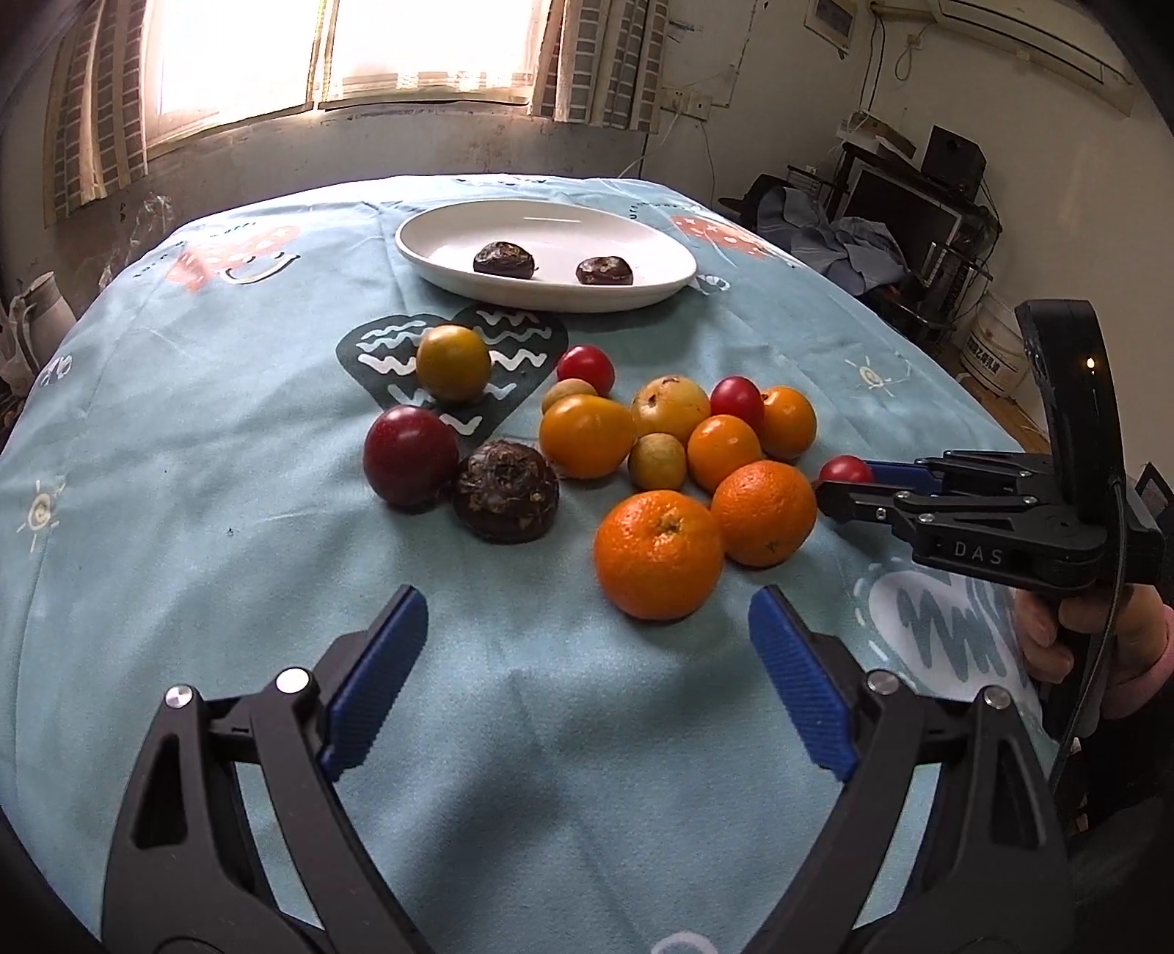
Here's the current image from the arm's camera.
Which way does the dark brown wrinkled fruit at x=507, y=488 have to go in the picture to reach the light blue cloth at x=577, y=776? Up or down?
Answer: down
Is the width of the dark brown wrinkled fruit at x=507, y=488 under 0.02 meters?
Answer: No.
From where the camera sits, is the light blue cloth at x=577, y=776 farther or closer than the white plate at x=442, y=240?
Answer: closer
Is the small red tomato at x=585, y=362 closer to the camera or farther from it than the white plate at x=442, y=240?
Answer: closer
Picture-wise, is the light blue cloth at x=577, y=776 up or down from the white plate at x=442, y=240?
Answer: down
